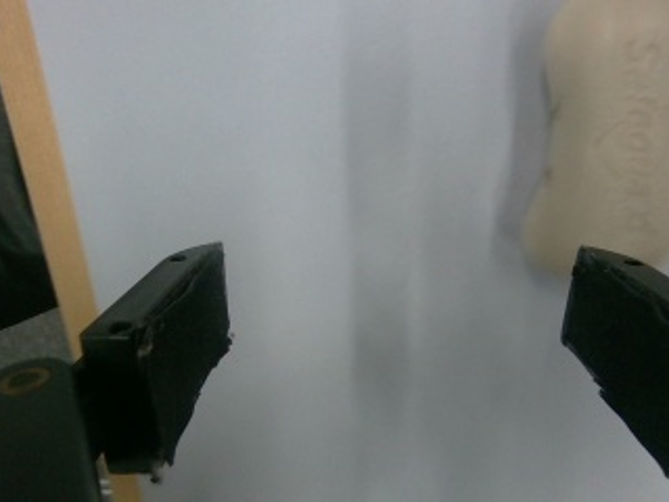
The depth of pixel [588, 160] is 13.5 centimeters.
Of the pair pixel [111, 57] and pixel [247, 385], the one farther out is pixel [247, 385].
Judging by eye, pixel [425, 323] is 19.0 centimeters from the camera.
Pixel [107, 329] sits 6.7 centimeters from the camera.
In camera coordinates, pixel [626, 457] has a depth of 20.3 centimeters.
